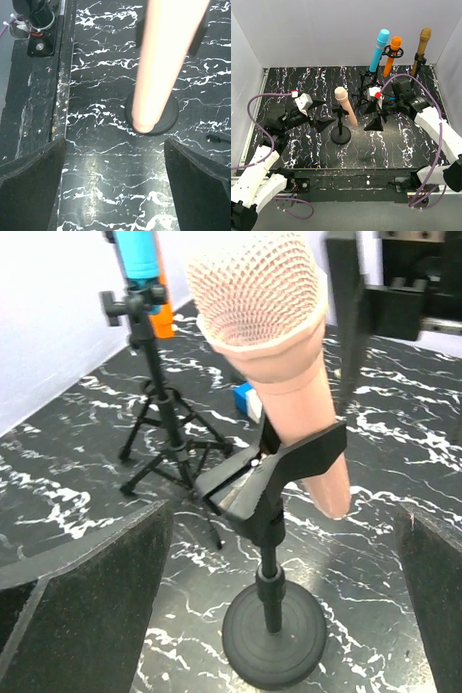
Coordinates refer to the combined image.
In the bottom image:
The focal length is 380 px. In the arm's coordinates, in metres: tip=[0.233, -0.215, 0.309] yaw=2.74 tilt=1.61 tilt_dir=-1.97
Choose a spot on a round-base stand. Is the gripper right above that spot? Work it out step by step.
Round-base stand: at (271, 638)
Going straight down, the gripper lands at: (284, 683)
Gap right in the picture ≈ -0.013 m
Gap up in the picture ≈ 0.041 m
Picture right, in the arm's axes = (cos(yaw), sin(yaw)) = (cos(2.74), sin(2.74)) = (-0.920, 0.391)
Picture up, in the arm's axes = (-sin(yaw), cos(yaw)) = (-0.391, -0.920)
Move = gap right × picture right + gap up × picture up = -0.013 × (-0.920, 0.391) + 0.041 × (-0.391, -0.920) = (-0.004, -0.043) m
Target = tip + move = (0.233, -0.215) + (-0.004, -0.043) = (0.229, -0.258) m
Distance to move = √((-0.004)² + (-0.043)²) = 0.043 m
Lined up (within 0.02 m)? 0.043 ≥ 0.02, so no
